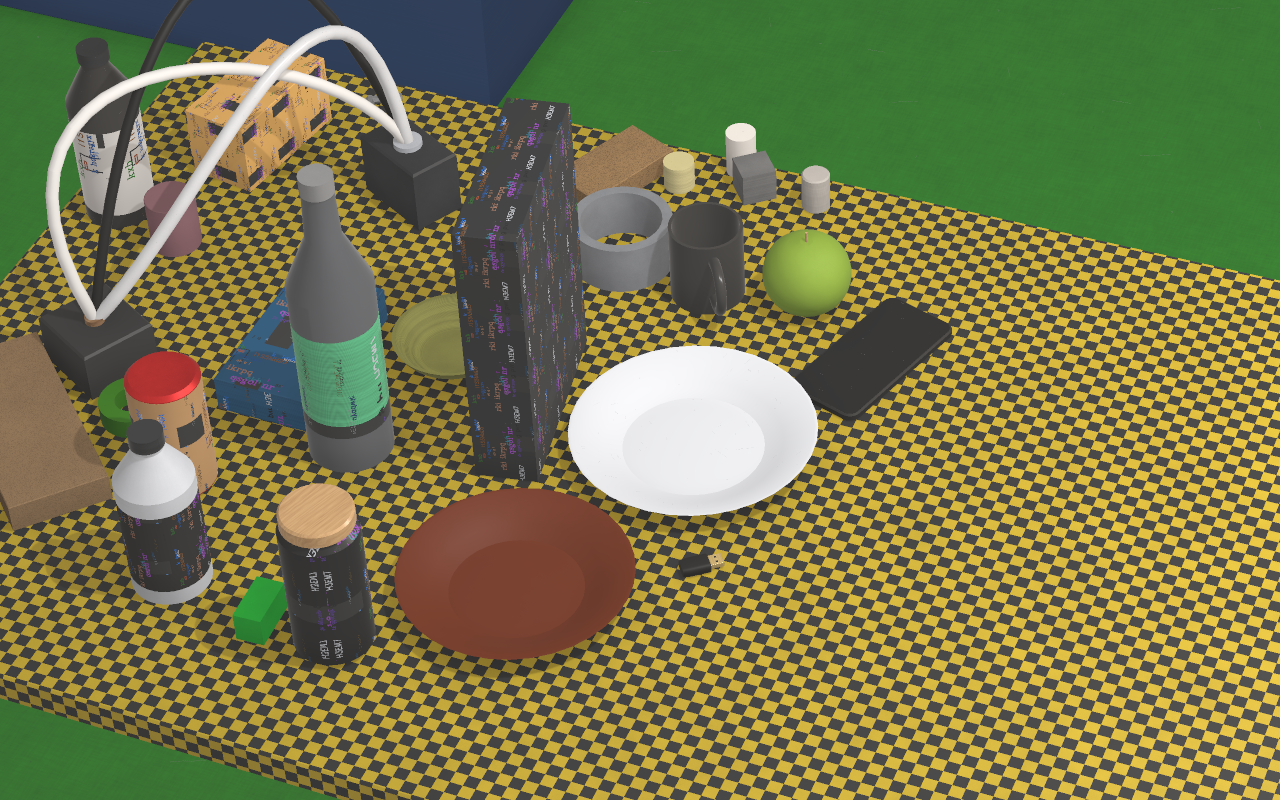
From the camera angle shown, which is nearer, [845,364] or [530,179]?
[530,179]

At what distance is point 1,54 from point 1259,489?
2457 millimetres

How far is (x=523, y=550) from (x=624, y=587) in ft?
0.36

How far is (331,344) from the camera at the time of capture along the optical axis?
9.340ft

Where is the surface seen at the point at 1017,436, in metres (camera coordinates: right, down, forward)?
(0.329, 0.032, 2.944)

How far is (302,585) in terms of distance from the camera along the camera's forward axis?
271.0cm

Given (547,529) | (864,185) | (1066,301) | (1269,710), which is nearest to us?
(1269,710)

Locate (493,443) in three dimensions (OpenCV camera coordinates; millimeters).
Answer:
(-126, 37, 2906)

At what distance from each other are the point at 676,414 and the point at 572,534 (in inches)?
6.99

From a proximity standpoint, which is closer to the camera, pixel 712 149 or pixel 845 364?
pixel 845 364

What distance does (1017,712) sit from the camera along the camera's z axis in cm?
270.5

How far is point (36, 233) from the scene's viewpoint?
4491 mm

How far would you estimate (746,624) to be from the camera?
9.154 feet

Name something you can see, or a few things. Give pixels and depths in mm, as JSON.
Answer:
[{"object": "can", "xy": [175, 407], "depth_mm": 2854}]

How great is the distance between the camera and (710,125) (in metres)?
4.60

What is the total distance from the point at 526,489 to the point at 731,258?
316 mm

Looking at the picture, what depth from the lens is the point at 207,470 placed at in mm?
2921

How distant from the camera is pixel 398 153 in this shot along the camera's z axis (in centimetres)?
317.1
